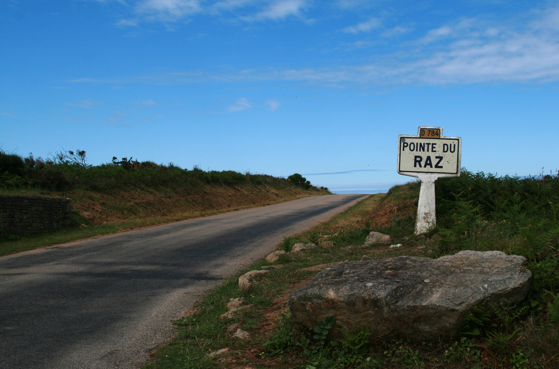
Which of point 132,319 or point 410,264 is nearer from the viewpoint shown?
point 410,264

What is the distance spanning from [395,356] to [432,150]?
246 inches

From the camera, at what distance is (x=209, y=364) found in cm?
359

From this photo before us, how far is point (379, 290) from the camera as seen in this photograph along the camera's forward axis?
3545 mm

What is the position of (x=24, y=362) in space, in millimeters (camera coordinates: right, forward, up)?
(-2537, 3797, -1764)

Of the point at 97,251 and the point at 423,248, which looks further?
the point at 97,251

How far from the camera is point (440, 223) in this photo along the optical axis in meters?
8.86

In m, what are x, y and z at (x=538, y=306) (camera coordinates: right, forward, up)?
(2.28, 3.37, -1.08)

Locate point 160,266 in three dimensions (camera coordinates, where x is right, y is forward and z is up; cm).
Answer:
(-260, 838, -179)

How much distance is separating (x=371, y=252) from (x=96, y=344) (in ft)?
16.0

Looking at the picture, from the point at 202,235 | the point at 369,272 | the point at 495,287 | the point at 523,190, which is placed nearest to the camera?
the point at 495,287

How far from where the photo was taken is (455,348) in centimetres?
322

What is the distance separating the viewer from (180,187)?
85.0 feet

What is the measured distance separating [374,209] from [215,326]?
17.0m

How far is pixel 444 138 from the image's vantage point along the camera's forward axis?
855 cm

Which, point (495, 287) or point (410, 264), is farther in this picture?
point (410, 264)

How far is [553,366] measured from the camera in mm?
2746

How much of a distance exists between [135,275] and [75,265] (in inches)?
73.7

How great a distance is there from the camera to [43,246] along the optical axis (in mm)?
11070

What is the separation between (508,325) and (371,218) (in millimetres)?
10806

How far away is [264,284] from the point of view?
5852mm

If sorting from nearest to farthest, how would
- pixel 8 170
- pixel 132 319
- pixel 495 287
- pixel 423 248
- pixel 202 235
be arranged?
pixel 495 287 → pixel 132 319 → pixel 423 248 → pixel 202 235 → pixel 8 170

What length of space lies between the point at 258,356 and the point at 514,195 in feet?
25.3
